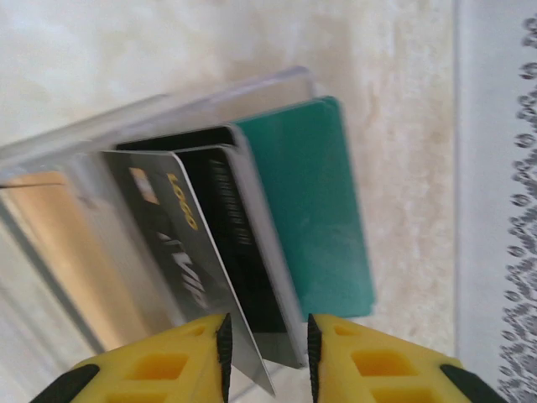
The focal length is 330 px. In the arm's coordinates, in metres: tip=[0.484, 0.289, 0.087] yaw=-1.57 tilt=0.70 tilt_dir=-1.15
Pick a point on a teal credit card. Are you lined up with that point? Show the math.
Teal credit card: at (297, 140)
Spot straight below the gripper: (241, 309)
Error right in the image ~ 0.016 m
Error up in the image ~ 0.052 m
Image right, in the arm's axes = (cos(yaw), sin(yaw)) = (cos(-1.57), sin(-1.57)) = (0.001, -1.000)
Image up, in the arm's axes = (-sin(yaw), cos(yaw)) = (1.000, 0.001)
Move = error right * image right + error up * image up = 0.016 * (0.001, -1.000) + 0.052 * (1.000, 0.001) = (0.052, -0.016) m
Target = tip + move = (0.484, 0.289) + (0.052, -0.016) = (0.536, 0.273) m
Distance to move = sqrt(0.052**2 + (-0.016)**2) = 0.054 m
Lined up (within 0.02 m)? 0.054 >= 0.02, so no
